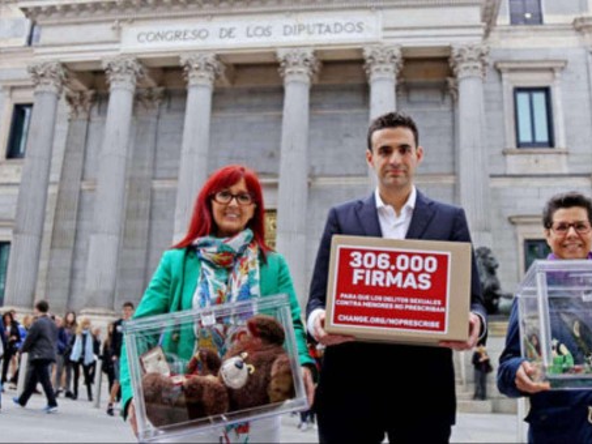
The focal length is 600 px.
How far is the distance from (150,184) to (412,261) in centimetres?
2413

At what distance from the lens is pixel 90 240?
22246 millimetres

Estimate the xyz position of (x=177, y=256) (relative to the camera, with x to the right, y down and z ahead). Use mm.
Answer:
(-671, 196, 3470)

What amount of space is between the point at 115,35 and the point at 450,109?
13546mm

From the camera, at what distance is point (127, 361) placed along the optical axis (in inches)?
117

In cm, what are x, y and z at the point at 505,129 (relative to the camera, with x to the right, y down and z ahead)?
(837, -369, 2361)

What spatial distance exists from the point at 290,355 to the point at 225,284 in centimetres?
68

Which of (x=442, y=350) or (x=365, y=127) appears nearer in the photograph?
(x=442, y=350)

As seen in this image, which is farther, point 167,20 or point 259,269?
point 167,20

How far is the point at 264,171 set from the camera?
25195 mm

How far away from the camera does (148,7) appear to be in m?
23.6

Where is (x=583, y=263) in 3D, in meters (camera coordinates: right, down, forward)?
(1.42, 0.20, 2.90)

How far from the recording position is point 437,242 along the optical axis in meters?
2.83

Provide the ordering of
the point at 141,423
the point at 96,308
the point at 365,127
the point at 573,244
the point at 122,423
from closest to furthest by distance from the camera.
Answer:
the point at 141,423 < the point at 573,244 < the point at 122,423 < the point at 96,308 < the point at 365,127

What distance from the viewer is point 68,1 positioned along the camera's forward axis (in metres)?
24.3

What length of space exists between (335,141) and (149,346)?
74.1 feet

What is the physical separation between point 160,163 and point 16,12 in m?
11.1

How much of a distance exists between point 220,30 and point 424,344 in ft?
72.4

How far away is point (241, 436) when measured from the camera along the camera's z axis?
311cm

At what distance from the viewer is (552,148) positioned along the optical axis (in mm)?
23187

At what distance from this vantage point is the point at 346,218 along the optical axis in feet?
11.2

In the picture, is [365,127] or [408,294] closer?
[408,294]

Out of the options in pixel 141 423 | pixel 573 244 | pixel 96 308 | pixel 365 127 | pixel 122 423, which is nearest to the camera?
pixel 141 423
